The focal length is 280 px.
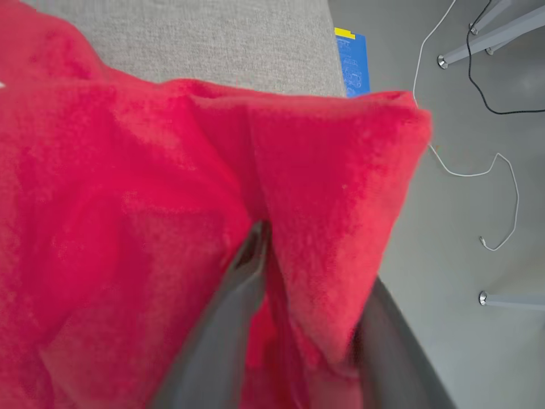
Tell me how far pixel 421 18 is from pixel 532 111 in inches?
25.91

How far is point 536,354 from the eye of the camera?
990 millimetres

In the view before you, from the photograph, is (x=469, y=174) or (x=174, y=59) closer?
(x=174, y=59)

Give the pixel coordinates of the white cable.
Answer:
[516,205]

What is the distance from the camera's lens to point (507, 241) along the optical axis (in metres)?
0.990

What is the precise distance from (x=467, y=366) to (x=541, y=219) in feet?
2.275

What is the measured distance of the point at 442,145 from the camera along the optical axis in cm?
91.6

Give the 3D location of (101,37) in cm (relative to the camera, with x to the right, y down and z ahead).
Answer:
(-9.9, -9.6, 16.2)

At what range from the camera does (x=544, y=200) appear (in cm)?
107.5

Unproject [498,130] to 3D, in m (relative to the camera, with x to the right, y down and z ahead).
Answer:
(0.892, -0.291, 1.029)

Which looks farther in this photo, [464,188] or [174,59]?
[464,188]

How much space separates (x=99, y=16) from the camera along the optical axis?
0.531 feet

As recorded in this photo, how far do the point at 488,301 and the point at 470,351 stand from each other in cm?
18.2

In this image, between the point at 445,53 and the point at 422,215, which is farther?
the point at 445,53

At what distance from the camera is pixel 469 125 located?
985 millimetres

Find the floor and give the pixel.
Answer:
(540, 188)

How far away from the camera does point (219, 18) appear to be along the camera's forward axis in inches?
7.39

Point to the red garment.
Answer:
(98,199)

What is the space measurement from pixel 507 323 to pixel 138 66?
1.337 m

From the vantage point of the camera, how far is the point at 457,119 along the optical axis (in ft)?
3.193
